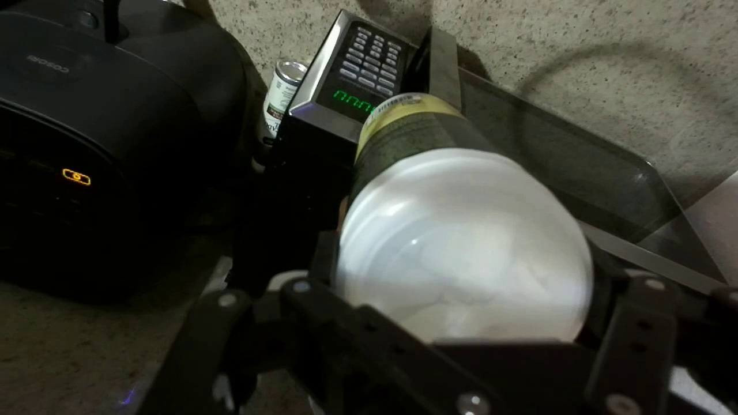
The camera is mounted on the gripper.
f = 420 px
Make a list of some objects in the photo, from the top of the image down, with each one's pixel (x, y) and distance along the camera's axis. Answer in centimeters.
1. white can: [288, 75]; 56.1 cm
2. black microwave oven: [620, 202]; 56.8 cm

